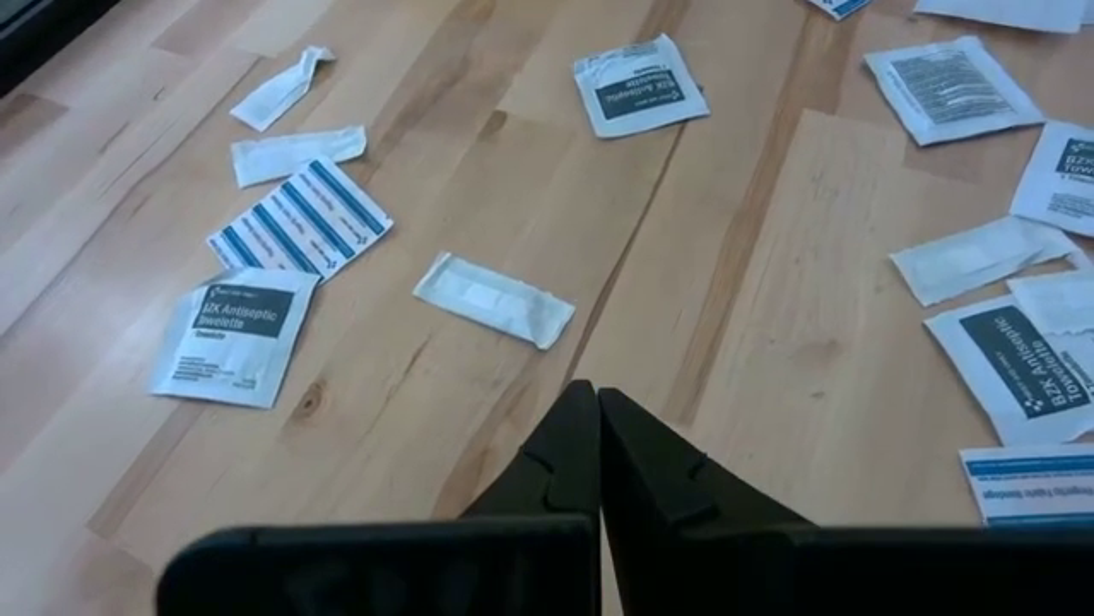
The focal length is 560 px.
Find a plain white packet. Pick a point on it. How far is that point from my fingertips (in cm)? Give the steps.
Where the fingertips would meet: at (603, 409), depth ≈ 11.0 cm
Plain white packet: at (496, 298), depth ≈ 21.0 cm
Forward = object depth − fingertip depth = 21.0 − 11.0 = 10.0 cm
Right of the fingertips ≈ -3.1 cm
Down from the fingertips ≈ -2.4 cm
Total distance = √(forward² + right² + down²) = √(10.0² + (-3.1)² + (-2.4)²) = 10.7 cm
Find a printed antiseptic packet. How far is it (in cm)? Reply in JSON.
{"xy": [231, 334], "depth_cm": 21.3}
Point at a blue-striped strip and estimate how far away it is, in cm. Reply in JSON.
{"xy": [301, 216], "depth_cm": 23.9}
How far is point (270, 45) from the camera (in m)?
0.30
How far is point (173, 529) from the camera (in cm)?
18.1
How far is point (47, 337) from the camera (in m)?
0.22
